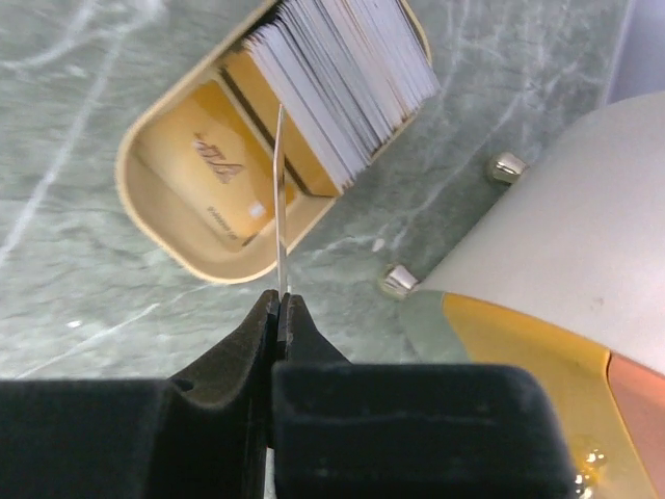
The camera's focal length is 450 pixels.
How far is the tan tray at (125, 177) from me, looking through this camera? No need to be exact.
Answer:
About 9 in
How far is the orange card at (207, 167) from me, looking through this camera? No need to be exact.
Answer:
About 10 in
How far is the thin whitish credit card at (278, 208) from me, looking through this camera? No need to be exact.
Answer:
About 11 in
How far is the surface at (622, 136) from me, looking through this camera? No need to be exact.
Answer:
About 10 in
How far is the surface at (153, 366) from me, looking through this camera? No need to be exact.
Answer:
About 11 in
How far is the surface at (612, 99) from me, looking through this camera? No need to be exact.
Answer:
About 17 in
